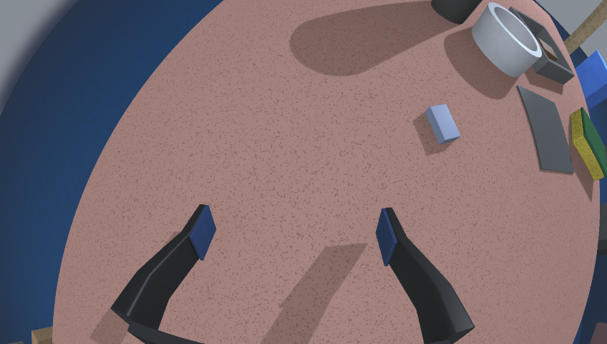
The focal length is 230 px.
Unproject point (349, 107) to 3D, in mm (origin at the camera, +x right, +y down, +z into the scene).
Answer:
(35, -49, 169)

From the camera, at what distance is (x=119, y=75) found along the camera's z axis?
0.978 metres

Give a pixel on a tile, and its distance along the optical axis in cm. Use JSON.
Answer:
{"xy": [547, 132], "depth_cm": 16.7}

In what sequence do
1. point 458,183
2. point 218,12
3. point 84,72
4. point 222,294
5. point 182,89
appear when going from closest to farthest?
point 222,294, point 458,183, point 182,89, point 218,12, point 84,72

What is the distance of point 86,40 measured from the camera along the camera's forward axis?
3.727 feet

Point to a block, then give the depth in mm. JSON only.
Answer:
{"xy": [442, 123], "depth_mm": 156}

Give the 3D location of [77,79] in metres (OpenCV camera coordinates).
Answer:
(-1.664, -0.678, 1.004)

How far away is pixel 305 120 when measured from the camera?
0.545 ft

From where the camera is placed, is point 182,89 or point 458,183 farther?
point 182,89

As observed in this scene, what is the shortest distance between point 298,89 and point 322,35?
70 millimetres

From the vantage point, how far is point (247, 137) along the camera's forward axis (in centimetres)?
16.2

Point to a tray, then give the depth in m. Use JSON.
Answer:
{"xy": [537, 64], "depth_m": 0.188}

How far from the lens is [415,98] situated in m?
0.173

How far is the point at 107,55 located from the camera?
104.2 centimetres

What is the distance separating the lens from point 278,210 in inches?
5.86

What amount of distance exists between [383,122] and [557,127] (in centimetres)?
28.7

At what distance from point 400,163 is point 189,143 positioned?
16.0 cm

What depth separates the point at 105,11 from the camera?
49.14 inches

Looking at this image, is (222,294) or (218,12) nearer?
(222,294)

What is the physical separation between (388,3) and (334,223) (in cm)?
25.6
